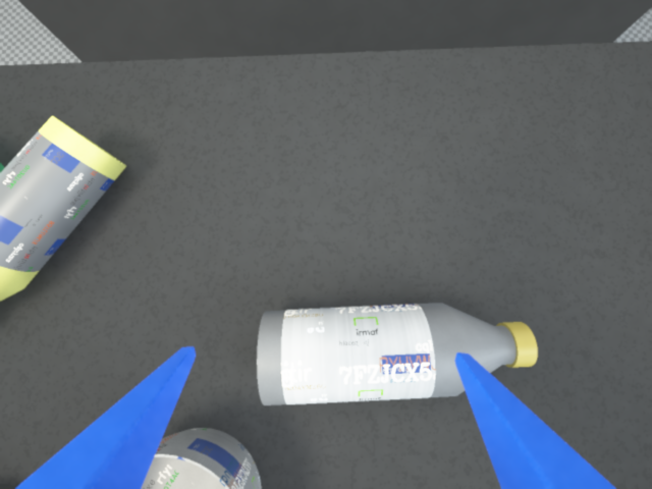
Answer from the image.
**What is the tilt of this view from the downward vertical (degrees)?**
10 deg.

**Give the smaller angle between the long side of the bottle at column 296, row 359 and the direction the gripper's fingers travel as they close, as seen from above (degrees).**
4 deg.

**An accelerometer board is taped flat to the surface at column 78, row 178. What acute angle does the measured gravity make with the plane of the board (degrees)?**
29 deg.

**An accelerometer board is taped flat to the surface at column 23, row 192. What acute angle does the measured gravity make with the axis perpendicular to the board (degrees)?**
21 deg.

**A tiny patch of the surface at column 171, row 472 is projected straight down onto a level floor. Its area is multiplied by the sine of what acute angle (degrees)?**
90 deg.

